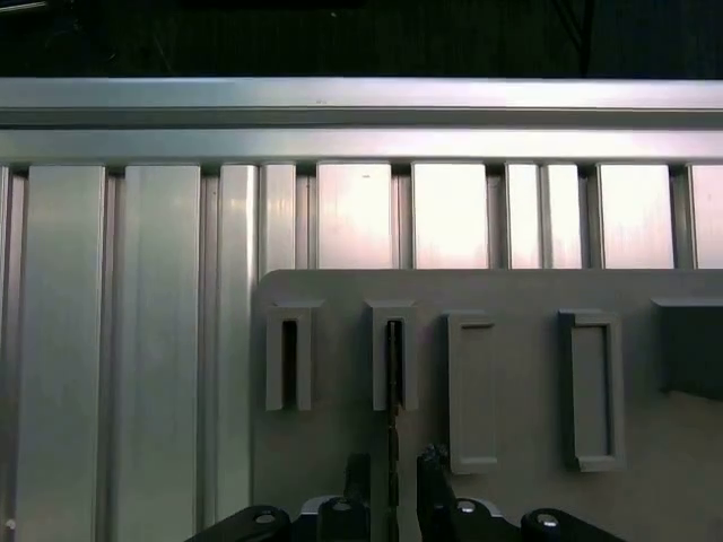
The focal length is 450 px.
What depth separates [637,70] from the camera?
104.0cm

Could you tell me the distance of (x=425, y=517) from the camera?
0.427ft

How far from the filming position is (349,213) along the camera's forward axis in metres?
0.184

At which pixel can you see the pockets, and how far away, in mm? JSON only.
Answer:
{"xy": [394, 351], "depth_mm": 161}

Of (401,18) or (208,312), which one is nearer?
(208,312)

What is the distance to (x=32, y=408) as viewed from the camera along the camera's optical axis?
0.574 ft

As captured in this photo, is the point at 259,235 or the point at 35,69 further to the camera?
the point at 35,69

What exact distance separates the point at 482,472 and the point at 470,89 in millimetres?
156

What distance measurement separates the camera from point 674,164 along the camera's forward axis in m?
0.190

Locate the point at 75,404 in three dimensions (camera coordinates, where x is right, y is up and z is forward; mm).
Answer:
(-113, -51, 175)

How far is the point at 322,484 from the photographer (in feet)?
0.565

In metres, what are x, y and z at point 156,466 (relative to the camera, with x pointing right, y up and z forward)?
(-0.080, -0.075, 0.175)

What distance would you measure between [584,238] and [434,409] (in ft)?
0.315

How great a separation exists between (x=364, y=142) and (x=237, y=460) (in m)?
0.138

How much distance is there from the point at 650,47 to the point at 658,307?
1.176 m

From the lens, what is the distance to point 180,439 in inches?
6.92

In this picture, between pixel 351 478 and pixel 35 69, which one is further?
pixel 35 69

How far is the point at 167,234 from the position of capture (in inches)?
7.15
